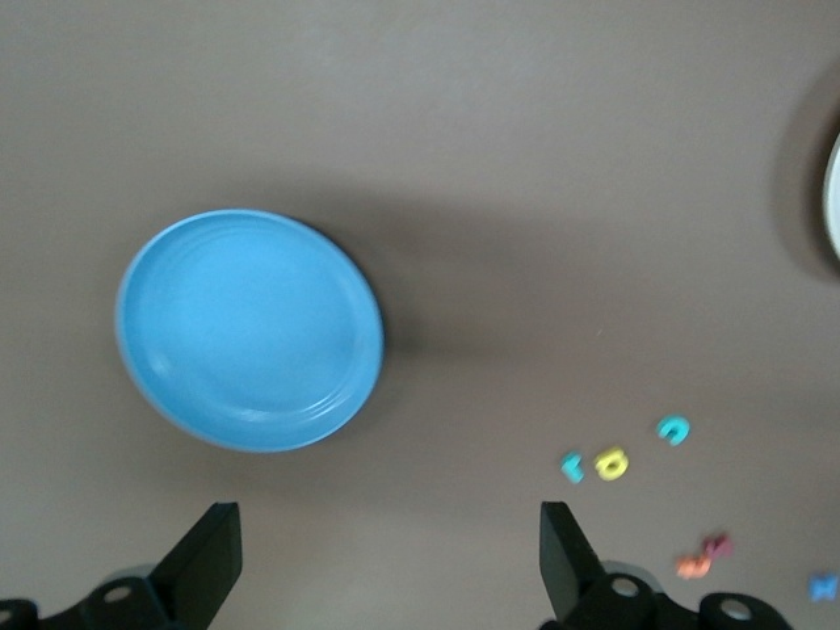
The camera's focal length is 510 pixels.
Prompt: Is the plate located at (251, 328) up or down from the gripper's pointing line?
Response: up

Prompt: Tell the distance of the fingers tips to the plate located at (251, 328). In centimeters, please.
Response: 27.5 centimeters

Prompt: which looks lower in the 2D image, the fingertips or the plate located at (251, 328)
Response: the fingertips

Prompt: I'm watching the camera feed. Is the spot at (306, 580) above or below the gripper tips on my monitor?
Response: below

